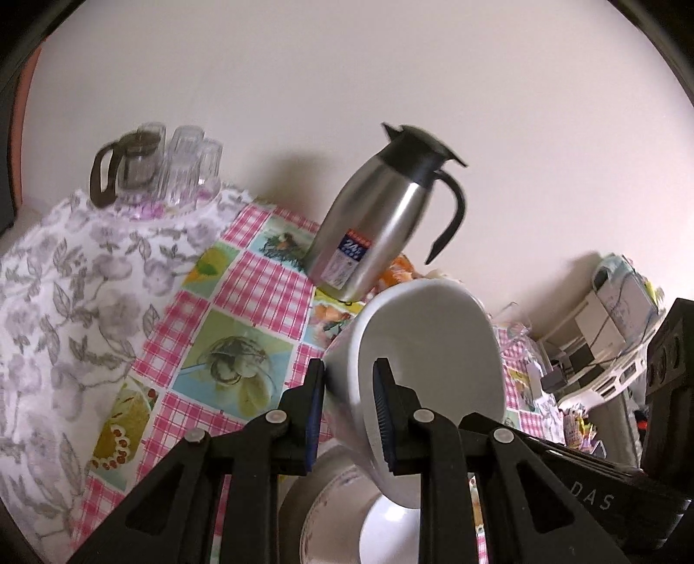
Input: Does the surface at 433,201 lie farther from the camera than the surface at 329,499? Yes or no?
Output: Yes.
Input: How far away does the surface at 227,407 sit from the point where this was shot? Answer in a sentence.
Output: The distance from the camera to the surface at 227,407 is 23.5 cm.
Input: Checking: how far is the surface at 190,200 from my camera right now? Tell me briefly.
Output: The scene depth at the surface at 190,200 is 36.7 cm.
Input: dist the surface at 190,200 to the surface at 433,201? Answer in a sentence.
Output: The estimated distance from the surface at 433,201 to the surface at 190,200 is 46.7 cm.
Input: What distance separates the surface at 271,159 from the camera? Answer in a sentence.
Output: In this image, the depth of the surface at 271,159 is roughly 46.8 cm.
